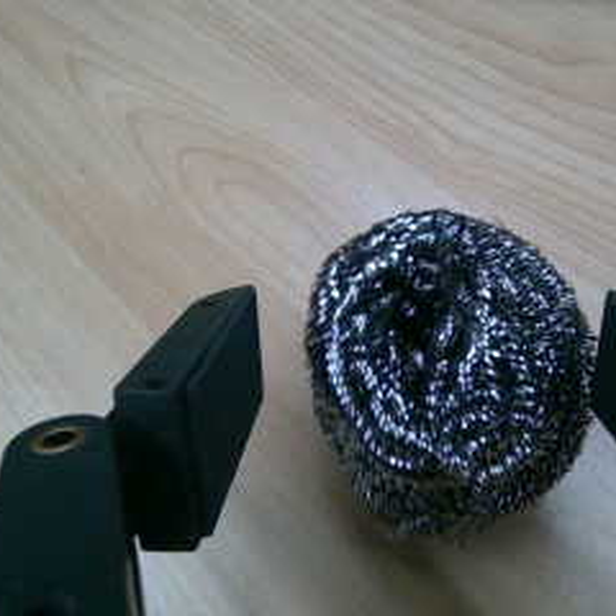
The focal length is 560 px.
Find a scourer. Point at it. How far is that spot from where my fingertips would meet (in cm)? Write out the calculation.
Where the fingertips would meet: at (425, 340), depth ≈ 11.2 cm
Scourer: at (453, 340), depth ≈ 8.6 cm
Forward = object depth − fingertip depth = 8.6 − 11.2 = -2.6 cm
Right of the fingertips ≈ 0.2 cm
Down from the fingertips ≈ -0.2 cm
Total distance = √(forward² + right² + down²) = √((-2.6)² + 0.2² + (-0.2)²) = 2.6 cm
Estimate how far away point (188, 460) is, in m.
0.068
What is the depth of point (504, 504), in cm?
9.5
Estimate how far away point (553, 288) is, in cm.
8.4
